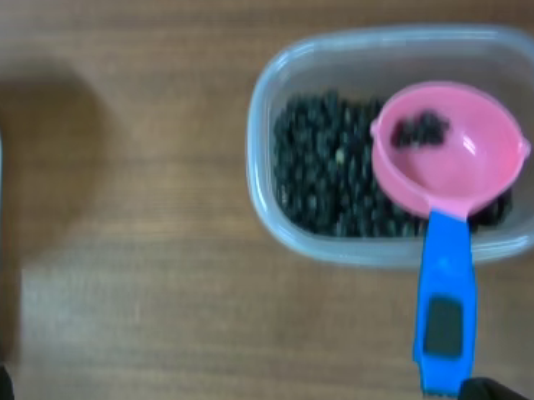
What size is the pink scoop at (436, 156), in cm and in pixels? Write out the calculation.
Real size ≈ 7.8 cm
Edges: (393, 200), (494, 99)
Apparent size = √((494 - 393)² + (200 - 99)²) = 143 px
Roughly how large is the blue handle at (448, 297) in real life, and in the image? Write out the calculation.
Real size ≈ 8.1 cm
Edges: (440, 395), (455, 217)
Apparent size = √((455 - 440)² + (395 - 217)²) = 179 px
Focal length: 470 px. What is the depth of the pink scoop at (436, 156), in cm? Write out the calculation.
Distance from the camera = focal length × real size / apparent size = 470 × 7.8 / 143 = 25.6 cm
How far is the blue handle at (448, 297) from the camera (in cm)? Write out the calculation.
Distance from the camera = focal length × real size / apparent size = 470 × 8.1 / 179 = 21.3 cm
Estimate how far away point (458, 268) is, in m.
0.207
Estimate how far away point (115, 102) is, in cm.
32.4
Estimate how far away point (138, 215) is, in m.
0.311
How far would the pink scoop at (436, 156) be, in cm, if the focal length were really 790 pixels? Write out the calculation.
Distance from the camera = focal length × real size / apparent size = 790 × 7.8 / 143 = 43.1 cm
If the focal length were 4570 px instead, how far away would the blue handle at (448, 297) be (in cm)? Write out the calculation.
Distance from the camera = focal length × real size / apparent size = 4570 × 8.1 / 179 = 206.8 cm
